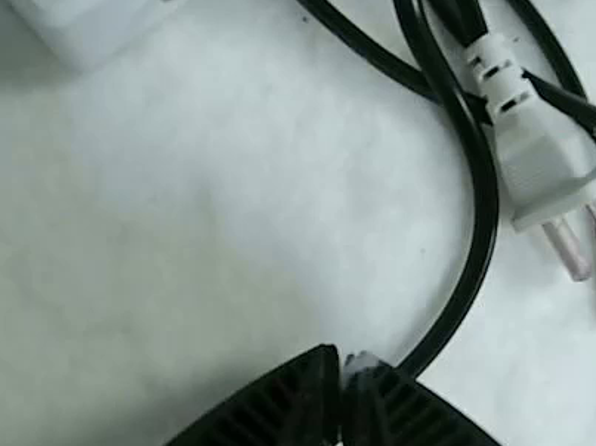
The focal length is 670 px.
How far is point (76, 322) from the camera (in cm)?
12.7
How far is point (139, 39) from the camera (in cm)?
13.1
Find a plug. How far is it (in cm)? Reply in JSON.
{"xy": [559, 173], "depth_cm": 12.7}
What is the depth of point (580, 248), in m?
0.142
